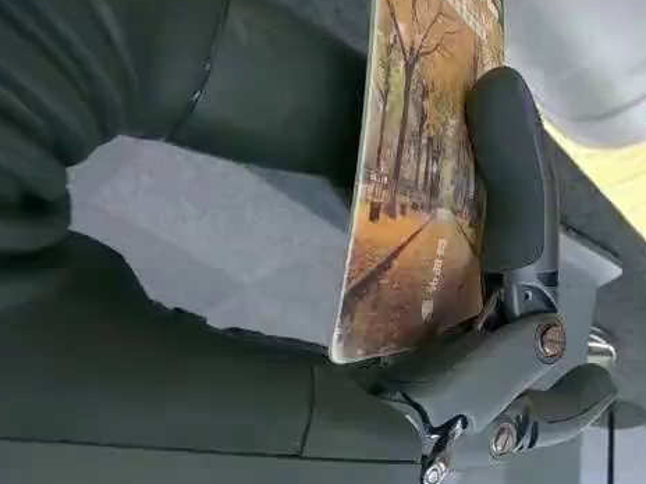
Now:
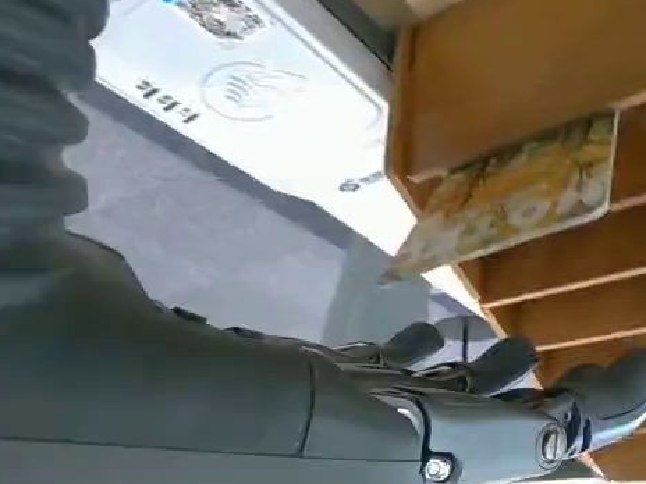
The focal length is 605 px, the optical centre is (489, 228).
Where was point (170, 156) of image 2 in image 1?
[325, 226]
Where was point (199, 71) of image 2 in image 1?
out of view
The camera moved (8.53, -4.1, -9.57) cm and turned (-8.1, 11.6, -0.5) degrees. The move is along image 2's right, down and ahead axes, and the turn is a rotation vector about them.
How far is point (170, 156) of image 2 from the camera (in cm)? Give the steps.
In image 1: (325, 226)
Lens distortion: small
Corrected for the turn = (325, 226) rotated by (8.1, -11.6, 0.5) degrees = (181, 134)
Shift in y = 134 - 156 = -22 px
Pixels from centre = 134 - 228 = -94 px
Depth = (focal length * move down - pixels from centre * move ahead) / shift = (605 * (-4.1) - (-94) * (-9.57)) / (-22) = (-2480.5 - 899.58) / (-22) = -3380.08 / (-22) = 153.6 cm
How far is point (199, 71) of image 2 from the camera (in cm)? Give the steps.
In image 1: out of view, so can't triangulate
Estimated depth ≈ 20.8 cm
